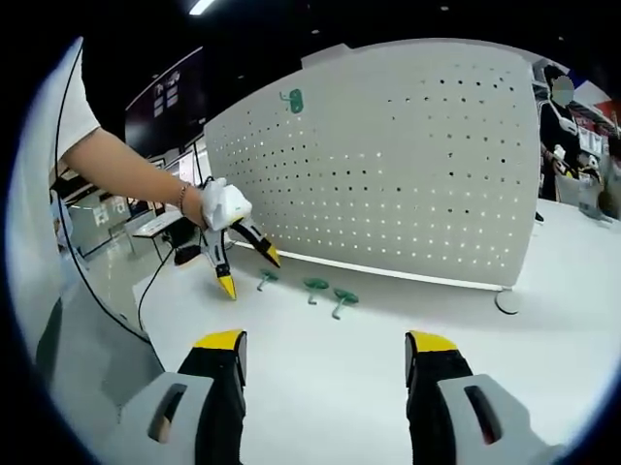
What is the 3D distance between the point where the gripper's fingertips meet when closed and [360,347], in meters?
0.128

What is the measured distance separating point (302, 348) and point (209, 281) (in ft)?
0.970

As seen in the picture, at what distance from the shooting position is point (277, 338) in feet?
0.827

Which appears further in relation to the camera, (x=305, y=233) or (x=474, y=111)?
(x=305, y=233)

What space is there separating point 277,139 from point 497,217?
1.272ft

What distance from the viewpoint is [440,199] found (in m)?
0.249

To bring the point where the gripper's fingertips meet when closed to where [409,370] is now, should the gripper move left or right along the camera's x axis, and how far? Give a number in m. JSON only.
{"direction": "right", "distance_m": 0.032}

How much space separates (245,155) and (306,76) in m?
0.224

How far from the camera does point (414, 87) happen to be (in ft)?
0.646

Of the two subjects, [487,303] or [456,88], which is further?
[487,303]

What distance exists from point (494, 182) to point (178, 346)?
0.522 meters

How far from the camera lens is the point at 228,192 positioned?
0.964ft

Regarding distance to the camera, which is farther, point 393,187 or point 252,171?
point 252,171

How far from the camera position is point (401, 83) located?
203mm

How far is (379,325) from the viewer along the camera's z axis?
24.9 centimetres

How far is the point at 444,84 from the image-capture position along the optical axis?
0.173 metres

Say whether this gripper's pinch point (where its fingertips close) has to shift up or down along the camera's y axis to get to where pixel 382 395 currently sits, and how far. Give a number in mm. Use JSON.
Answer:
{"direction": "down", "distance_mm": 106}

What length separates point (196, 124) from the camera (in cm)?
54.7

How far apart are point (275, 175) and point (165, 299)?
0.376 metres

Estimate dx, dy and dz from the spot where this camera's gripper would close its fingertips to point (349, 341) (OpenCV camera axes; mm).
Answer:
(24, 75, 106)

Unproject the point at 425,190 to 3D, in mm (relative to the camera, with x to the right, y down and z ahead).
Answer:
(144, -67, 256)

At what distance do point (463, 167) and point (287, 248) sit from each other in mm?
381

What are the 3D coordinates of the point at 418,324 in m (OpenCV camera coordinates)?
(0.129, 0.116, 0.236)

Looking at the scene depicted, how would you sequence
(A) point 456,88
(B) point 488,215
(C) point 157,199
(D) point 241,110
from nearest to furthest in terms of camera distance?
(A) point 456,88 → (B) point 488,215 → (C) point 157,199 → (D) point 241,110

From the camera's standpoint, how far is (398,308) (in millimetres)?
272

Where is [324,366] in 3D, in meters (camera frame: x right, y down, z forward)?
(0.003, 0.149, 0.204)

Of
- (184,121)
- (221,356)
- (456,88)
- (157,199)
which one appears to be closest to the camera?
(221,356)
